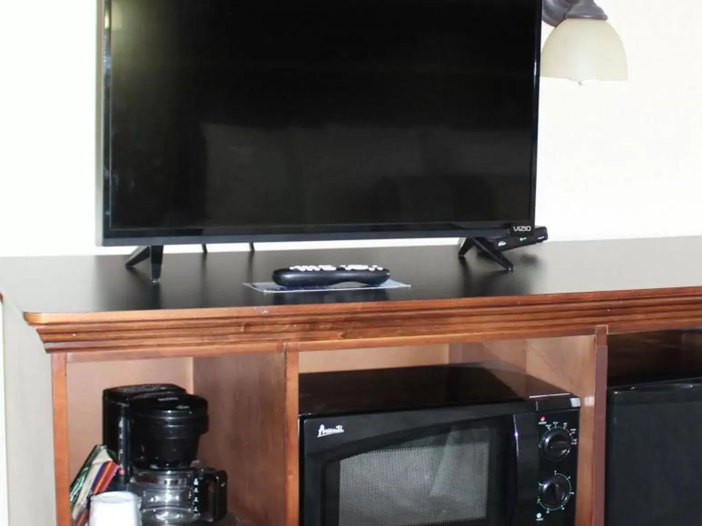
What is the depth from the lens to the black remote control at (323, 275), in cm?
189.0
